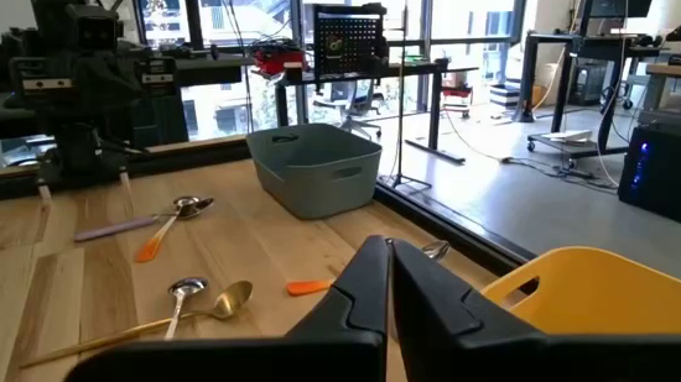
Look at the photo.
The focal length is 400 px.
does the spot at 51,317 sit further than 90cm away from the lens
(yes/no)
no
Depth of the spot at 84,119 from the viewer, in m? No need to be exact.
about 0.63m
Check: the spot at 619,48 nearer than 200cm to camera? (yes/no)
no
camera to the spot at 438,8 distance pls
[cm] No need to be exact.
about 451cm
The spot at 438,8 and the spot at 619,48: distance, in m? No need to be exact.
about 2.35m
